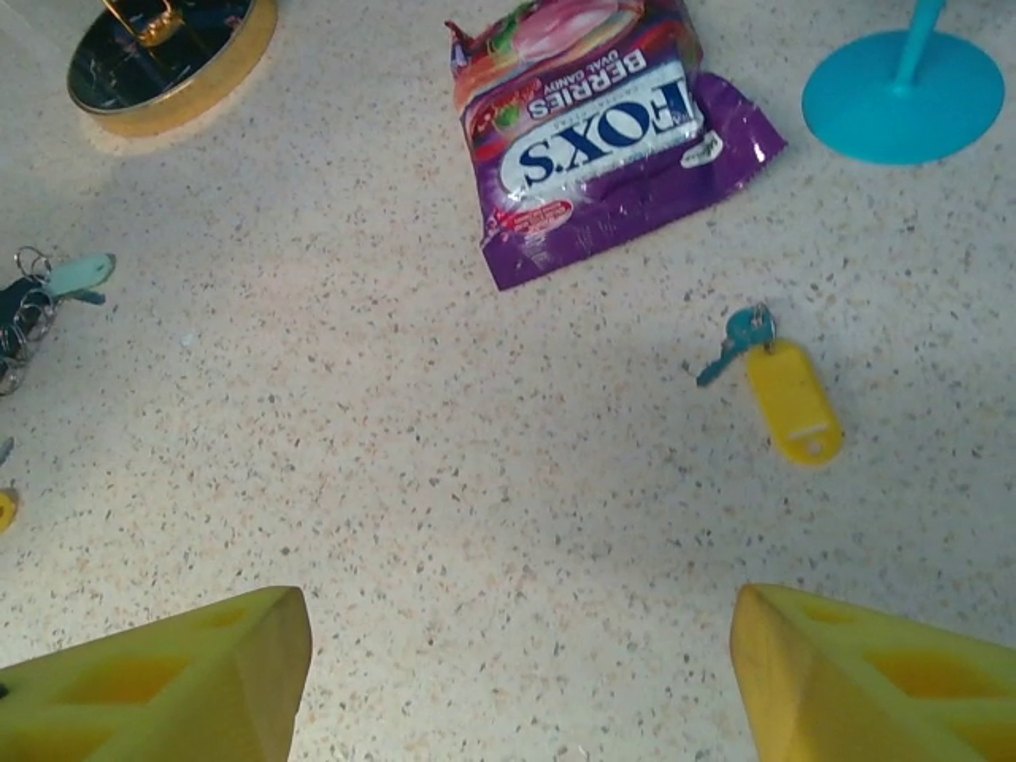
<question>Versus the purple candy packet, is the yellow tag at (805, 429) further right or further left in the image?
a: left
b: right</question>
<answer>b</answer>
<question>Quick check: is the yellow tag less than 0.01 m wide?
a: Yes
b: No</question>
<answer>b</answer>
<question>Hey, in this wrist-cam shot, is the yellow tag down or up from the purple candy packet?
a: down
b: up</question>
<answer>a</answer>
